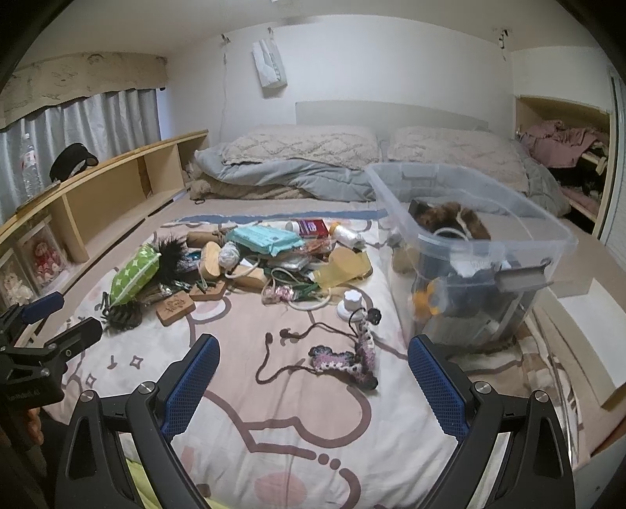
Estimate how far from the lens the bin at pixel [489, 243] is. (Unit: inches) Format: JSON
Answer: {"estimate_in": 7.1}
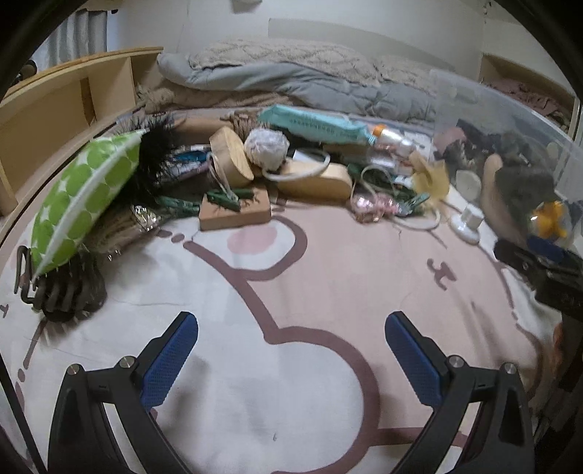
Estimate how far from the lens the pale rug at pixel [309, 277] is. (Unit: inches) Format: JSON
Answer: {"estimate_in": 6.9}
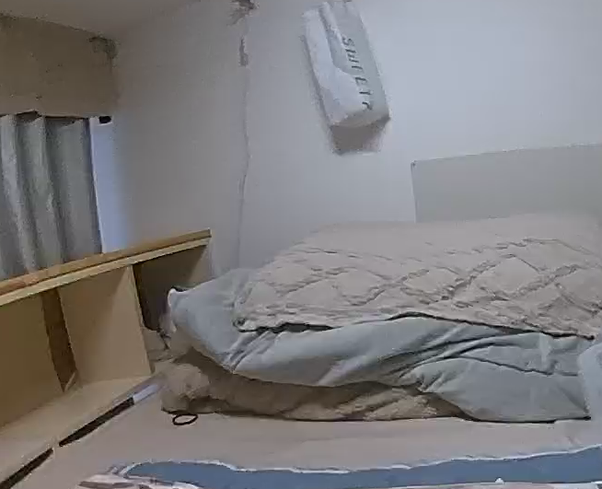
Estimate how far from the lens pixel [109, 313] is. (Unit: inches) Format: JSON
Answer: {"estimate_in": 49.0}
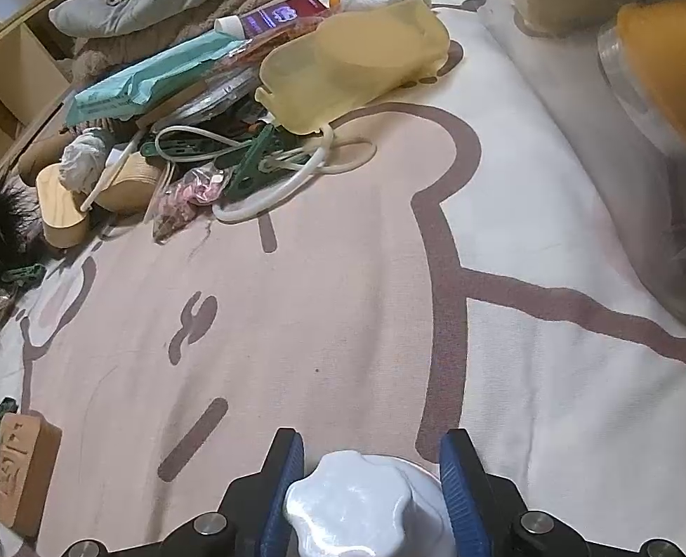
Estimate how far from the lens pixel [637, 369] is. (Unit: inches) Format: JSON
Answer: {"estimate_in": 4.0}
